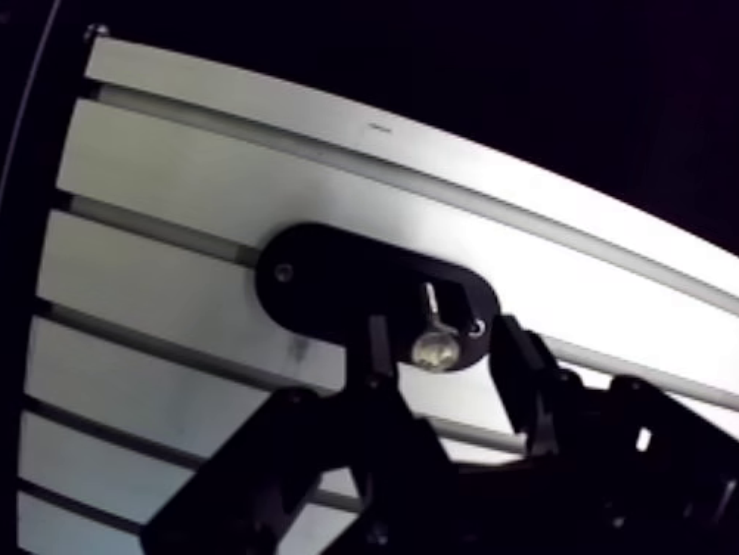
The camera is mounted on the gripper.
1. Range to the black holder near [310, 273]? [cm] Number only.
22.4
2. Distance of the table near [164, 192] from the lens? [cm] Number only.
22.3
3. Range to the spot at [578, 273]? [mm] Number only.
245
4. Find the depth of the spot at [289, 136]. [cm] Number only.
22.9
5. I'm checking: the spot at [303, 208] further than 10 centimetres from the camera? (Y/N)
Y.
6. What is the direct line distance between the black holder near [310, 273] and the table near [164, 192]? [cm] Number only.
7.0
